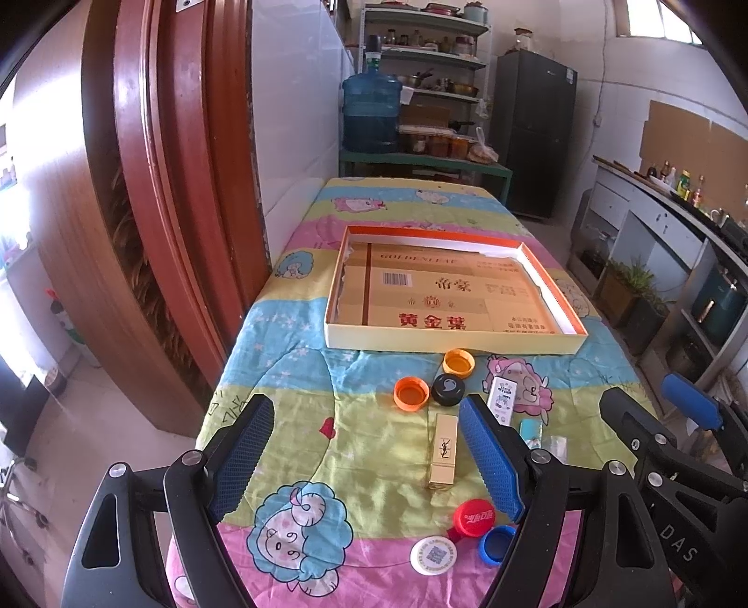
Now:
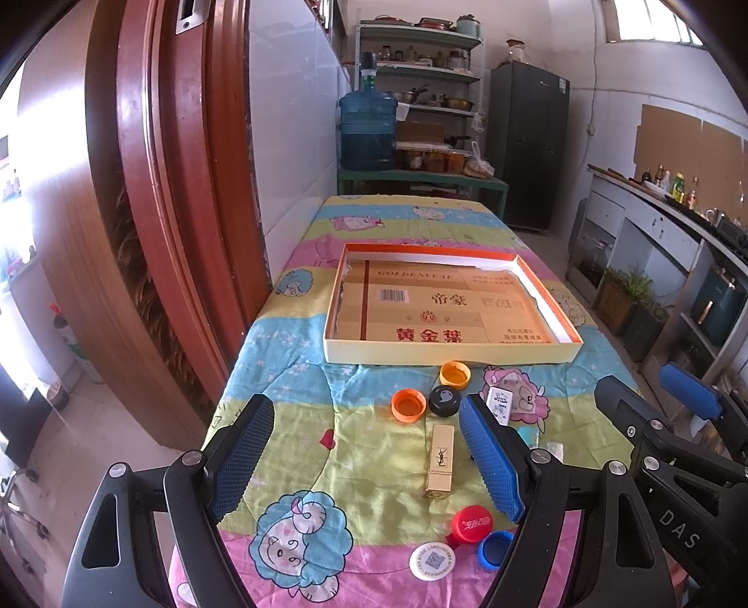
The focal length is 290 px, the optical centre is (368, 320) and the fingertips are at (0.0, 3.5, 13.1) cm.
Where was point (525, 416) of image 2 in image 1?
[529, 408]
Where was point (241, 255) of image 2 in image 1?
[240, 236]
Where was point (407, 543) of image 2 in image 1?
[408, 536]
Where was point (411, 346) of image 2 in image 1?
[414, 332]
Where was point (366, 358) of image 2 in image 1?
[368, 344]
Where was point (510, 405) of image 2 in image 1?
[514, 396]
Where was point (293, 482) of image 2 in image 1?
[292, 472]
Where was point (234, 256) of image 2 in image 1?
[233, 237]
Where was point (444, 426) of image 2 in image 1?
[447, 416]
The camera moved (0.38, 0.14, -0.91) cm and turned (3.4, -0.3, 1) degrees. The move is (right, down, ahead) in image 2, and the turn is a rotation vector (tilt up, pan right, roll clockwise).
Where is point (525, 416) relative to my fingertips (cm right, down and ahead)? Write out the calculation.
Same point in image 1: (529, 408)
Lens distortion: large, but it mostly cancels out here
Corrected for the turn = (529, 408) rotated by (-3.4, 0.3, -1) degrees = (536, 425)
Shift in x = 536 - 525 = 11 px
Pixels from centre = 536 - 368 = 168 px
Depth = (focal length × move right - pixels from centre × move ahead) / shift = (290 × 0.38 - 168 × (-0.91)) / 11 = (110.2 - (-152.88)) / 11 = 263.08 / 11 = 23.9 cm
Right of the camera ≈ 15.2 cm
Down from the camera ≈ 9.3 cm
Offset = (right, down, depth) - fingertips = (15.2, 9.3, 23.9) - (0.0, 3.5, 13.1) = (15.2, 5.8, 10.8) cm
Would the fingertips close on that exact spot? no
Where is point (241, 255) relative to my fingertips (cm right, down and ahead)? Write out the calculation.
Same point in image 1: (240, 236)
Lens distortion: too large to triangulate
Depth ≈ 31.8 cm
Right of the camera ≈ -15.3 cm
Down from the camera ≈ -7.8 cm
Offset = (right, down, depth) - fingertips = (-15.3, -7.8, 31.8) - (0.0, 3.5, 13.1) = (-15.3, -11.3, 18.7) cm
Would the fingertips close on that exact spot? no
